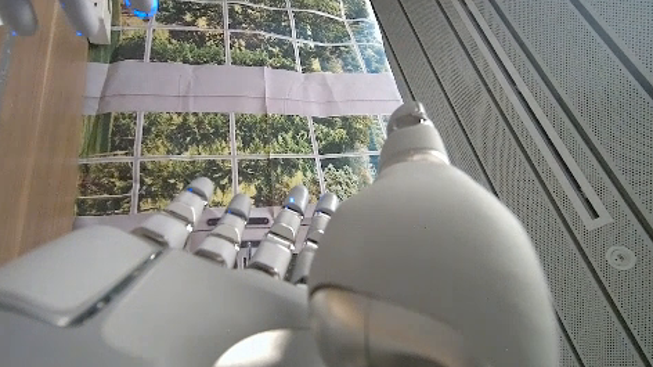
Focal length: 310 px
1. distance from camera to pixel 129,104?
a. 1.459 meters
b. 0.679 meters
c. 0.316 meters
b.
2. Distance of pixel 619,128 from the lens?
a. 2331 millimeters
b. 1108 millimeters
b.
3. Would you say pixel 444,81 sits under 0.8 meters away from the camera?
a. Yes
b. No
b.
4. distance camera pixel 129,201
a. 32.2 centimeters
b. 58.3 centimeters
b.
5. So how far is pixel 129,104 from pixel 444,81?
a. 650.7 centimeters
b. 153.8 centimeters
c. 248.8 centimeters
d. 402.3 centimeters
b.
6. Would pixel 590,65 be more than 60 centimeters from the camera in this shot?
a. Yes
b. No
a.
